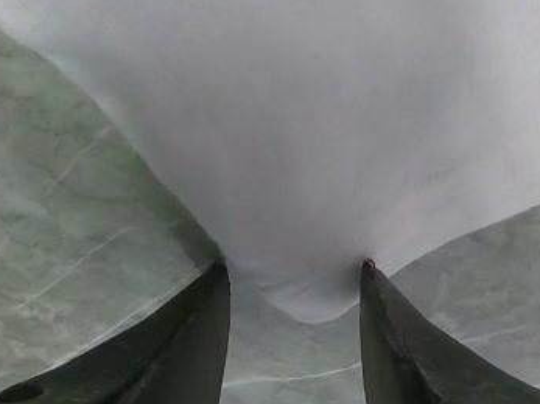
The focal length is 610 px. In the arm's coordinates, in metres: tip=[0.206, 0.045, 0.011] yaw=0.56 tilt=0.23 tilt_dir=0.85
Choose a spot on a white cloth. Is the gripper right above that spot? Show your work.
White cloth: pixel (366, 44)
Spot straight below the gripper: (290, 270)
Error right in the image ≈ 0.017 m
Error up in the image ≈ 0.060 m
Image right, in the arm's axes = (cos(yaw), sin(yaw)) = (cos(0.56), sin(0.56)) = (0.847, 0.531)
Image up, in the arm's axes = (-sin(yaw), cos(yaw)) = (-0.531, 0.847)
Move = error right × image right + error up × image up = 0.017 × (0.847, 0.531) + 0.060 × (-0.531, 0.847) = (-0.017, 0.060) m
New position = tip + move = (0.206, 0.045) + (-0.017, 0.060) = (0.189, 0.105) m
Length of the move = √((-0.017)² + 0.060²) = 0.062 m
Lined up (within 0.02 m)? 0.062 ≥ 0.02, so no
